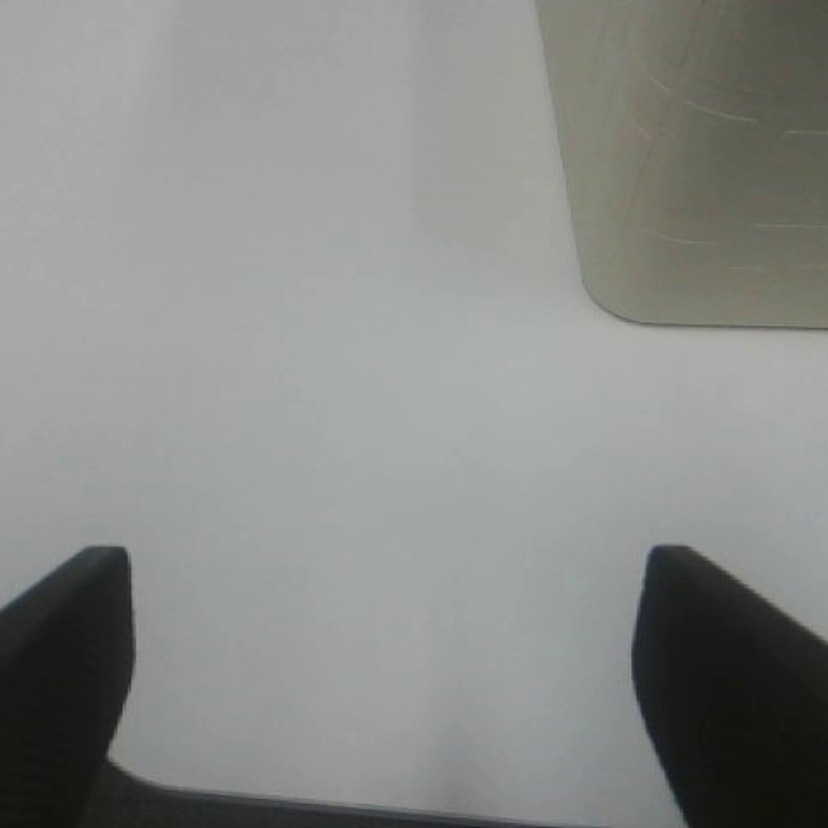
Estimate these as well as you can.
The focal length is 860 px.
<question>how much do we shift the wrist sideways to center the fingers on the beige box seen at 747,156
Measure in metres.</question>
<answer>Probably 0.144 metres right.</answer>
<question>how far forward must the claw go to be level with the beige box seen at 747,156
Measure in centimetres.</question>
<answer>Estimated 23.9 centimetres.</answer>
